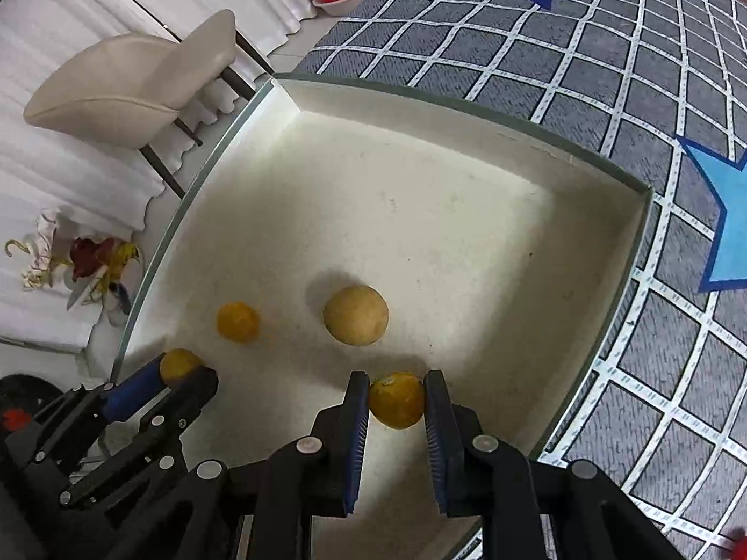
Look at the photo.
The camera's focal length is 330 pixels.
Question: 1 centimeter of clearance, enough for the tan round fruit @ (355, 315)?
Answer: No.

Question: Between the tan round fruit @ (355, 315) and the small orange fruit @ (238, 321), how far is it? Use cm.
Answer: 7 centimeters.

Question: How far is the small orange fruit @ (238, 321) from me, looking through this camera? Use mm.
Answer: 146 millimeters.

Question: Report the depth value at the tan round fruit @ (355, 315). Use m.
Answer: 0.12 meters.

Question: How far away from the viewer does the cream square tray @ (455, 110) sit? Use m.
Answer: 0.12 meters.

